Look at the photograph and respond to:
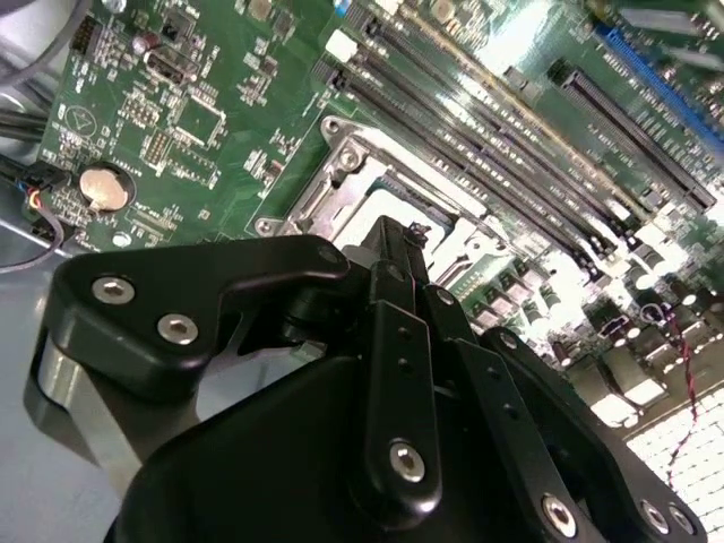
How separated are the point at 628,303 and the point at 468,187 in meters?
0.110

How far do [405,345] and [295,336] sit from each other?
0.031 m

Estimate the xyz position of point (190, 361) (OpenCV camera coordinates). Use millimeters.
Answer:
(-26, 14, 68)

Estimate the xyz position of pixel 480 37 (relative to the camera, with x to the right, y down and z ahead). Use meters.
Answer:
(0.043, -0.084, 0.161)

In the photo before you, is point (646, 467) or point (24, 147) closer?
point (646, 467)

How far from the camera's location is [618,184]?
0.189 m

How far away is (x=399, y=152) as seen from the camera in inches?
7.21

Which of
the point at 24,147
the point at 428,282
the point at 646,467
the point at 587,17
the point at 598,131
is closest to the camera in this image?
the point at 646,467

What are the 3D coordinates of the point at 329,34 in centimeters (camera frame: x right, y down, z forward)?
(-1.1, -8.6, 16.2)

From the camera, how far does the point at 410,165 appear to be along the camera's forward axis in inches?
7.33

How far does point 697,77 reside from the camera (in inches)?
5.18

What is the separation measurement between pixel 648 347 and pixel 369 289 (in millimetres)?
190

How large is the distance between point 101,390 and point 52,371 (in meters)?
0.012

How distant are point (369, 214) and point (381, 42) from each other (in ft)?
0.219

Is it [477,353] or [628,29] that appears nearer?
[477,353]

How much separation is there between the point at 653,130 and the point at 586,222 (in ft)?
0.143

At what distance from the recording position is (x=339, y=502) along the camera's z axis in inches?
2.39

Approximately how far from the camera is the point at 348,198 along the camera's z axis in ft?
0.621

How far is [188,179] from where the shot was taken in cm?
19.4

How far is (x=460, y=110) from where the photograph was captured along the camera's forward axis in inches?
6.81

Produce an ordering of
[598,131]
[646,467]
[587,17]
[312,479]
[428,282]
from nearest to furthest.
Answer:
1. [312,479]
2. [646,467]
3. [428,282]
4. [587,17]
5. [598,131]

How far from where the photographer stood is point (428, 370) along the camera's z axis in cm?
8.5

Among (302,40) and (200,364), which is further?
(302,40)
